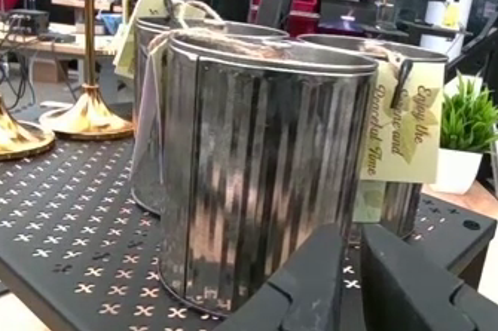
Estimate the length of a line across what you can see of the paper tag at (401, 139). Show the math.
Real size ~ 4.2 cm
Edges: (398, 182), (406, 81)
Apparent size = sqrt((406 - 398)**2 + (182 - 81)**2) = 101 px
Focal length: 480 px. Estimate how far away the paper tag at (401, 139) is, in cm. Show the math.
Depth = focal length * real size / apparent size = 480 * 4.2 / 101 = 20.0 cm
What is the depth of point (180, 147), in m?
0.163
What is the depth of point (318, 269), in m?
0.081
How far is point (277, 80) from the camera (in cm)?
14.5
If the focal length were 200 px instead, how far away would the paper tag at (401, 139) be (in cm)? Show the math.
Depth = focal length * real size / apparent size = 200 * 4.2 / 101 = 8.3 cm
